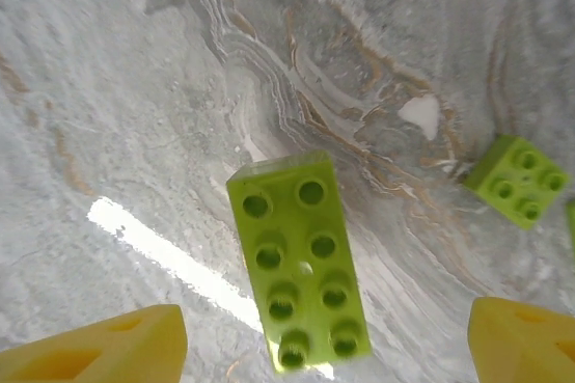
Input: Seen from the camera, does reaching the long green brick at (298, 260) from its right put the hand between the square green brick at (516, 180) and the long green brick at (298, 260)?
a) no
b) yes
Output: b
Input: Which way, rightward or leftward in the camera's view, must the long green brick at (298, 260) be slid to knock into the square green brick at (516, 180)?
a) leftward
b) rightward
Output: b
